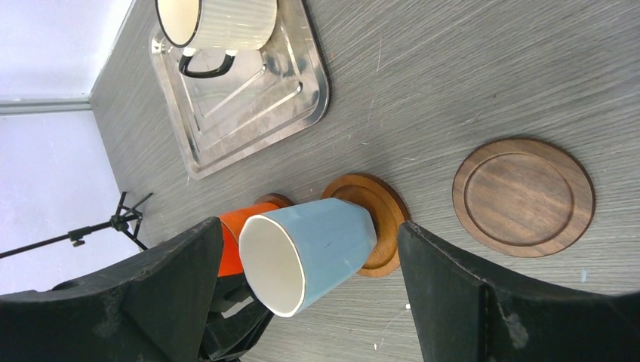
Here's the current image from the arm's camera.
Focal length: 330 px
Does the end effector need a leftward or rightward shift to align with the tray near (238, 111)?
Left.
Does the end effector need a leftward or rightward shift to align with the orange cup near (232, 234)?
Left.
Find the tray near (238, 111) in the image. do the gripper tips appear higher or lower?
Lower.
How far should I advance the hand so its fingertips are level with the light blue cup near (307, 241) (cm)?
4.3 cm.
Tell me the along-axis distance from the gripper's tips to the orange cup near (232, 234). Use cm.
10.3 cm.
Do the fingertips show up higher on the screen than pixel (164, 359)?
Yes.
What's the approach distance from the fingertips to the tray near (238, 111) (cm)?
28.0 cm.
